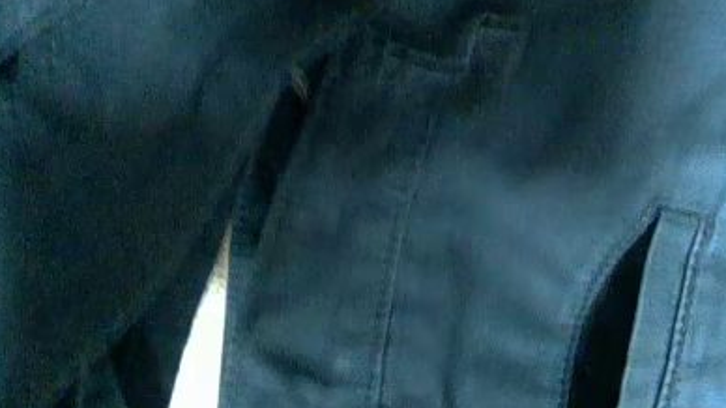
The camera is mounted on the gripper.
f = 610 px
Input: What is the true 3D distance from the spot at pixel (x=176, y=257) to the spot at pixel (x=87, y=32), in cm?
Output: 4.2 centimetres.
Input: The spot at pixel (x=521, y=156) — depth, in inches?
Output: 7.1 inches.
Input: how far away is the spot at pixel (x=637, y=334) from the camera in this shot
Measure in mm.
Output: 181 millimetres.
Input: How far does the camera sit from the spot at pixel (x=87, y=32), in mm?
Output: 99 millimetres.
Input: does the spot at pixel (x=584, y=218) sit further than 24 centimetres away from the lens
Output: No.
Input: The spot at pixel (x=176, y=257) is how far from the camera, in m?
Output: 0.114 metres.
